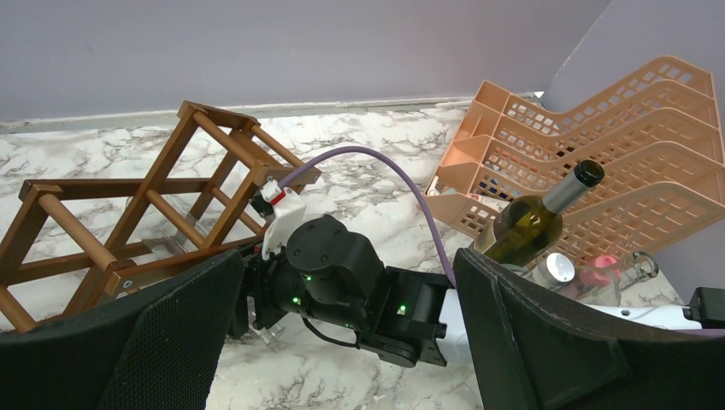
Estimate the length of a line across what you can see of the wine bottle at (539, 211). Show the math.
Real size ~ 6.2 cm
Endpoints: (525, 196), (560, 233)
Size in pixels = sqrt((560 - 525)**2 + (233 - 196)**2) = 51 px
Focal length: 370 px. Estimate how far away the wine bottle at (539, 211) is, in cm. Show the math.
Depth = focal length * real size / size in pixels = 370 * 6.2 / 51 = 45.0 cm
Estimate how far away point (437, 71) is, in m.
0.804
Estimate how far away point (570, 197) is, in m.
0.408
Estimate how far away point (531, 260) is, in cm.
49.5
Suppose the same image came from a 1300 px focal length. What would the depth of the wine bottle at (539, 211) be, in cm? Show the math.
Depth = focal length * real size / size in pixels = 1300 * 6.2 / 51 = 158.0 cm
